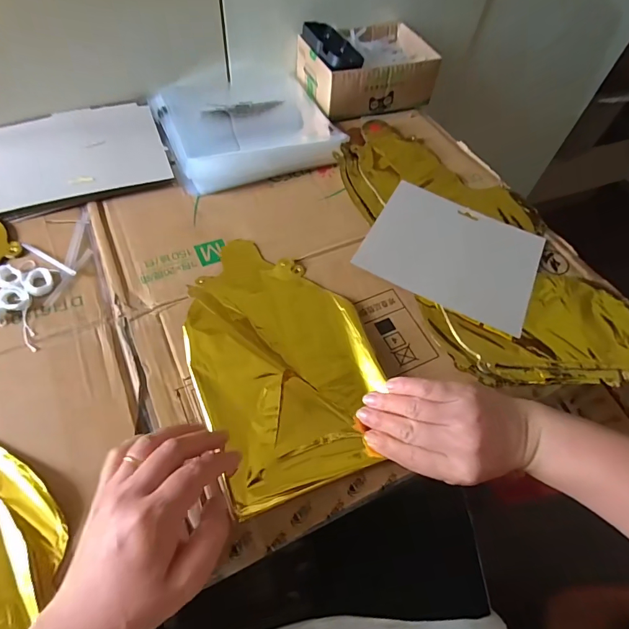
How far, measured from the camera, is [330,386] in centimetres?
37.9

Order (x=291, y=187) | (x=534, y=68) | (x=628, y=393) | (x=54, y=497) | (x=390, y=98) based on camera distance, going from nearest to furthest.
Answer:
(x=54, y=497) < (x=291, y=187) < (x=390, y=98) < (x=628, y=393) < (x=534, y=68)

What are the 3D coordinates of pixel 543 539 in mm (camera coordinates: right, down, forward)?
(370, 364, 656)

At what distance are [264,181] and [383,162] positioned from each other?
164 millimetres

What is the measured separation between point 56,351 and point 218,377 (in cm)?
16.2

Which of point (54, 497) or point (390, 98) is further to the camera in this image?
point (390, 98)

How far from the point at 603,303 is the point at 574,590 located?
46.2cm

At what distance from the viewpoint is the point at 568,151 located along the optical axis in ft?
5.466

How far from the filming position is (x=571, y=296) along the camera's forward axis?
0.468 metres

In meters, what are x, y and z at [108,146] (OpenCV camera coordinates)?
(-0.270, -0.221, 0.533)

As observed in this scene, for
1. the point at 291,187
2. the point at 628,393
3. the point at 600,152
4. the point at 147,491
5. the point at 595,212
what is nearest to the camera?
the point at 147,491

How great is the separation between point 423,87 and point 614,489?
58.2cm

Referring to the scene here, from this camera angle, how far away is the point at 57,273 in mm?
425

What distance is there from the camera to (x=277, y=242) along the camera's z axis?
1.553 ft

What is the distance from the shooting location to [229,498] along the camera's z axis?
0.321 meters

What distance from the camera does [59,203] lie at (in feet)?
1.590

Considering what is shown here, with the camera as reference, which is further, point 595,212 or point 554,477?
point 595,212

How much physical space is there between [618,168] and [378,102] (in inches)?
61.71

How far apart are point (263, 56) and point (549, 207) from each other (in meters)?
1.667

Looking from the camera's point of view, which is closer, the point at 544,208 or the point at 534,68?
the point at 534,68

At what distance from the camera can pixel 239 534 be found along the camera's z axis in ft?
1.043

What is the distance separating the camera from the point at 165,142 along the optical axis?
0.542 metres

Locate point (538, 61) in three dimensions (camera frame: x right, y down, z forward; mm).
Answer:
(677, -763, 1226)
